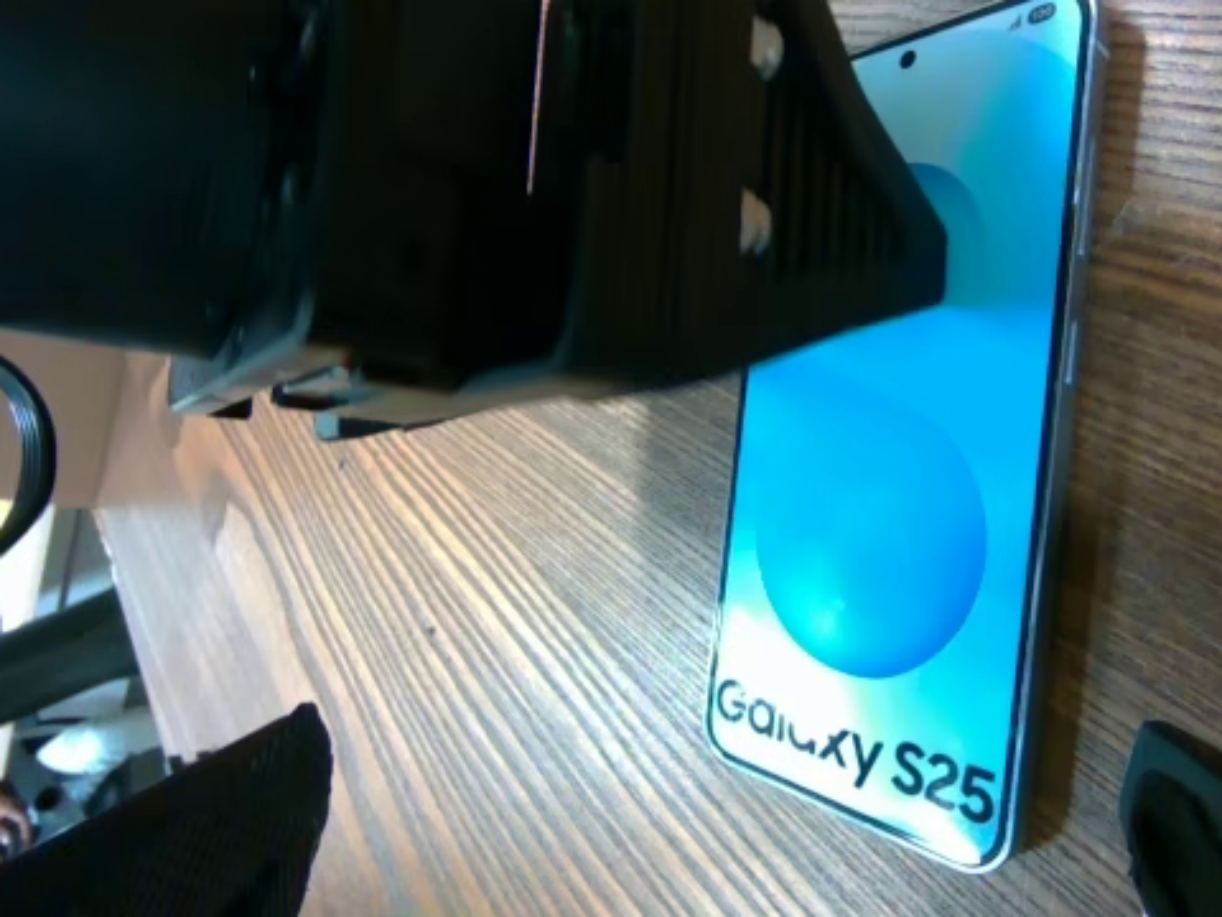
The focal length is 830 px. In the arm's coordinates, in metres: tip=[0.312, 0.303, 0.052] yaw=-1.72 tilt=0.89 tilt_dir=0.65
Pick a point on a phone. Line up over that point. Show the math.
Phone: pixel (902, 447)
Spot straight below the gripper: (954, 705)
Error right in the image: about -0.008 m
Error up in the image: about 0.044 m
Image right, in the arm's axes = (cos(yaw), sin(yaw)) = (cos(-1.72), sin(-1.72)) = (-0.149, -0.989)
Image up, in the arm's axes = (-sin(yaw), cos(yaw)) = (0.989, -0.149)
Move = error right * image right + error up * image up = -0.008 * (-0.149, -0.989) + 0.044 * (0.989, -0.149) = (0.045, 0.001) m
Goal = tip + move = (0.312, 0.303) + (0.045, 0.001) = (0.357, 0.304) m
Distance to move = sqrt(0.045^2 + 0.001^2) = 0.045 m
Lined up before the move (within 0.02 m)? 0.045 >= 0.02, so no
